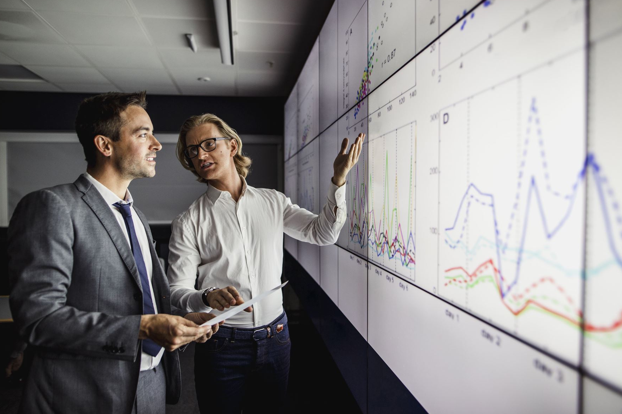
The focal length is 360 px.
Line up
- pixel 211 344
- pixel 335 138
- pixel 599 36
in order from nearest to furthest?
1. pixel 599 36
2. pixel 211 344
3. pixel 335 138

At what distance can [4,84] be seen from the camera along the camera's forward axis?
407cm

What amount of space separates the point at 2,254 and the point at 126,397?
3.19 m

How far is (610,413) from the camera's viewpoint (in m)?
0.48

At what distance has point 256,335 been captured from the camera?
1.35 meters

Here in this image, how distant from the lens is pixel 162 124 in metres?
4.56

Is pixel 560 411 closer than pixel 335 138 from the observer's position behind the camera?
Yes

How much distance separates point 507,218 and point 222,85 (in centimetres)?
404

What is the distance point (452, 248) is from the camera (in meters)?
0.84

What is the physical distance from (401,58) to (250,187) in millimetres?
838

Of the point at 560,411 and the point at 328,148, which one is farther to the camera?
the point at 328,148

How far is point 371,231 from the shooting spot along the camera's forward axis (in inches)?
54.2

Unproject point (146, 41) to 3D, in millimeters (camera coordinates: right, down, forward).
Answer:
(-1338, -1347, 2901)

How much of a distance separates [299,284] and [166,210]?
97.1 inches

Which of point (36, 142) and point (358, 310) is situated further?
point (36, 142)

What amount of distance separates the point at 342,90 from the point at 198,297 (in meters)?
1.16

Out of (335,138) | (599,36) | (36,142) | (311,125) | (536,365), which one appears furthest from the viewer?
(36,142)

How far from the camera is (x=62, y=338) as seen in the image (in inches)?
35.5

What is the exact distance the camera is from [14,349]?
2416 millimetres

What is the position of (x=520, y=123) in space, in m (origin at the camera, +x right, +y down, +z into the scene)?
(0.36, -0.14, 0.62)

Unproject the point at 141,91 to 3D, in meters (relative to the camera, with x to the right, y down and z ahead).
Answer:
(-0.59, -0.40, 1.25)

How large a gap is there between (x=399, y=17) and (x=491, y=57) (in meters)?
0.52

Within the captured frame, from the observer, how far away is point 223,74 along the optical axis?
378cm
